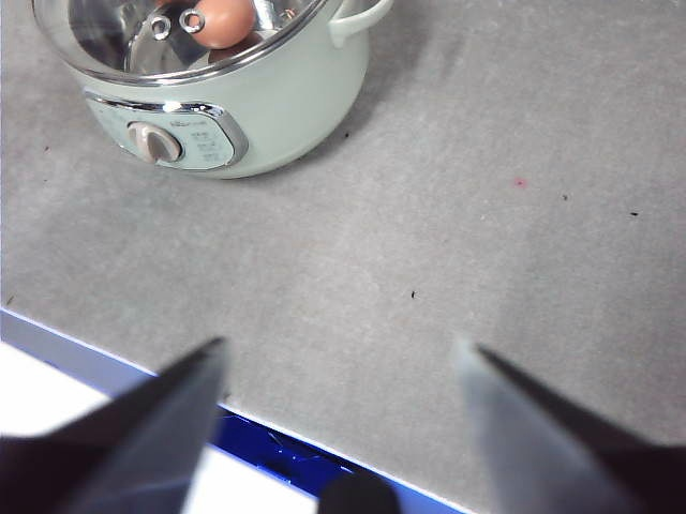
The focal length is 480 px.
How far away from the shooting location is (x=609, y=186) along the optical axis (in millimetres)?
391

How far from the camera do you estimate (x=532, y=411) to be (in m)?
0.092

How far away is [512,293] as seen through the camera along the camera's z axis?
0.368 metres

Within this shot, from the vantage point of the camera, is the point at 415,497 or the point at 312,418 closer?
the point at 415,497

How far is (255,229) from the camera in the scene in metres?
0.416

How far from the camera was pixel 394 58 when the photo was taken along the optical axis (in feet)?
1.540

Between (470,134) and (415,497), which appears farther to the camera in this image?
(470,134)

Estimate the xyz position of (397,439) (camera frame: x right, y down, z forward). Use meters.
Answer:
(0.032, 0.129, 0.339)

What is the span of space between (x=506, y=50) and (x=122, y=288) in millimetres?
407

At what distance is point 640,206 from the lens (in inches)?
15.03

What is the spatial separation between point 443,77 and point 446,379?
0.278 meters

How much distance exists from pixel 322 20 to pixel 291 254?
0.583 ft

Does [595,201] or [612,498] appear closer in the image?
[612,498]

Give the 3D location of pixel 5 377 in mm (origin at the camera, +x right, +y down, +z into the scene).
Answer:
(-288, 102, 402)

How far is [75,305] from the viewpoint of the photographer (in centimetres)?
40.7

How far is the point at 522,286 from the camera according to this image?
0.369 meters

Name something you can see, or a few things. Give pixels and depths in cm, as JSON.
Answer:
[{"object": "pot", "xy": [279, 106], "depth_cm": 35.5}, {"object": "egg", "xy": [223, 18], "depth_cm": 38.3}]

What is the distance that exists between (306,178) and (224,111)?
0.109m
